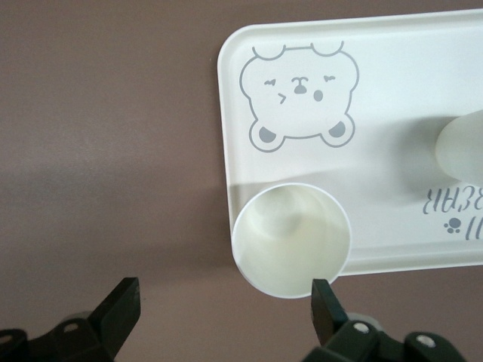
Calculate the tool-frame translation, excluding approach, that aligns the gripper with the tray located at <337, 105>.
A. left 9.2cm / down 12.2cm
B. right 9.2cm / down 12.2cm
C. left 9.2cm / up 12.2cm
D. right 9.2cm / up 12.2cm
D.
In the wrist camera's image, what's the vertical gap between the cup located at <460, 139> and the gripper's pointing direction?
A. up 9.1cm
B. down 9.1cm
A.
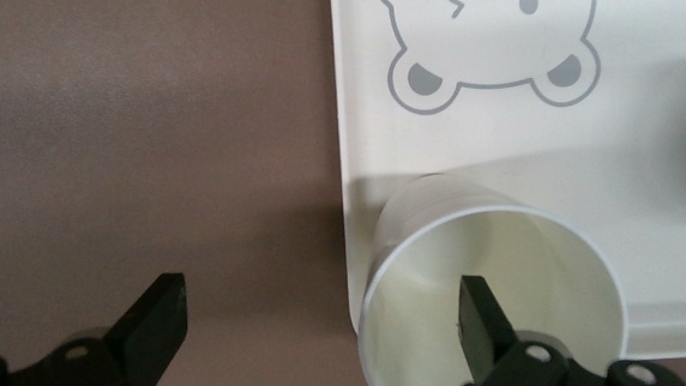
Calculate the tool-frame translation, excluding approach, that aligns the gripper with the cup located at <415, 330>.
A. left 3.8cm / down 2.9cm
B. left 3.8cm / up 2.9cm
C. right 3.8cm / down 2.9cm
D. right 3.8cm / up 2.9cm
C.
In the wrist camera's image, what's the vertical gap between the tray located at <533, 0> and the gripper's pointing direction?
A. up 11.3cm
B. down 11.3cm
A.
